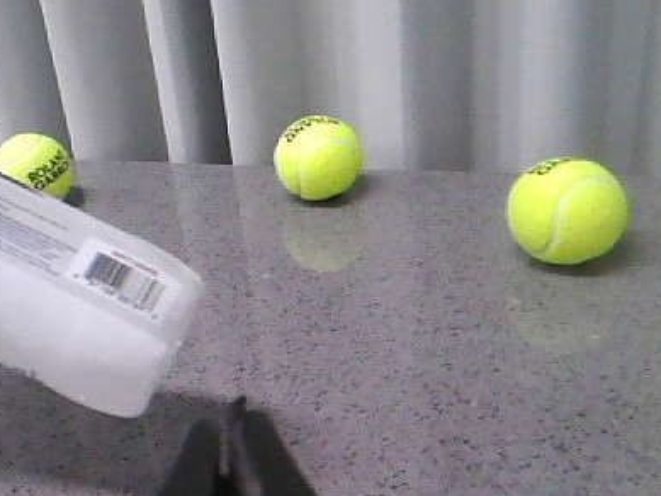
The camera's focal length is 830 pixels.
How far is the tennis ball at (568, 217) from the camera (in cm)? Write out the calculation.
Real span ≈ 6.3 cm
Opposite edges: (568, 158), (568, 264)
Apparent span = 264 - 158 = 106 px
Depth = focal length × real span / apparent span = 830 × 6.3 / 106 = 49.3 cm
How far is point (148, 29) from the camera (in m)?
0.76
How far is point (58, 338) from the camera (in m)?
0.32
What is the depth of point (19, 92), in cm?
86.6
